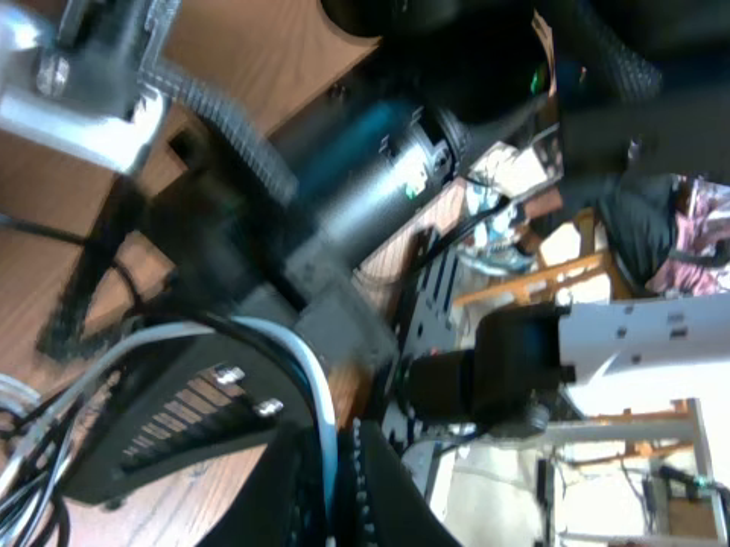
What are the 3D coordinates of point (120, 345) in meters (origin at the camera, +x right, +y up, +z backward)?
(-0.065, -0.019, -0.126)

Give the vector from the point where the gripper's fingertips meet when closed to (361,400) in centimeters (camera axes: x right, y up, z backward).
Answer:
(0.3, -7.5, -33.1)

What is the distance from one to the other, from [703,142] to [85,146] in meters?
0.168

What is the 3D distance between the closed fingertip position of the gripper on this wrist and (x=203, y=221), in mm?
67

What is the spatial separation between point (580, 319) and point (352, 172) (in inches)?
9.29

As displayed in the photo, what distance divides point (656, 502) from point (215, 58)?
13.103 feet

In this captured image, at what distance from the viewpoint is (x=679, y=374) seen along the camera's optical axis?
296 millimetres

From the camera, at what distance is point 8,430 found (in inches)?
8.95

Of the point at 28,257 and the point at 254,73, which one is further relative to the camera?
the point at 254,73

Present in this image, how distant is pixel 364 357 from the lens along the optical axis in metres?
0.158

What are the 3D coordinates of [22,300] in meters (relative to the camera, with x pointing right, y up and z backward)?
(-0.181, -0.014, -0.247)

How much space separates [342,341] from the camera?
0.148m

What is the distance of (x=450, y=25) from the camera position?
15.4 cm

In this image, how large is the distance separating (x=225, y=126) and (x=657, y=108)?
118 mm

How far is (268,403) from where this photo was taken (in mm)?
142

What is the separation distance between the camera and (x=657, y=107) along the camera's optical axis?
5.51 inches

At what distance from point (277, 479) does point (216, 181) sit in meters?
0.093

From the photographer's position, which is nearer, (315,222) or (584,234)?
(315,222)

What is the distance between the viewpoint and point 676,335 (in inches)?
11.65

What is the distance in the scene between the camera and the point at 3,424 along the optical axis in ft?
0.742

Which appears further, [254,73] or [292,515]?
[254,73]

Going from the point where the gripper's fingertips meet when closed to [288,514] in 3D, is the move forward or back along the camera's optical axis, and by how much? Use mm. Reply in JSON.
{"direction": "back", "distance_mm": 34}

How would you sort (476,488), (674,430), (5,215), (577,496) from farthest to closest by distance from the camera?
(577,496) → (476,488) → (674,430) → (5,215)

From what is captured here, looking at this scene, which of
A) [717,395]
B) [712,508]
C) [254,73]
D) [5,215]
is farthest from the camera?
[712,508]

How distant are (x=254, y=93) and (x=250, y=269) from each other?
13.78 inches

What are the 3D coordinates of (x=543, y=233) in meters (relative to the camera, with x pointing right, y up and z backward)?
(0.680, 0.155, -1.943)

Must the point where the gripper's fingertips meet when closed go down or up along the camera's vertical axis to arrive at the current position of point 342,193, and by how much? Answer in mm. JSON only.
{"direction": "up", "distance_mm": 58}
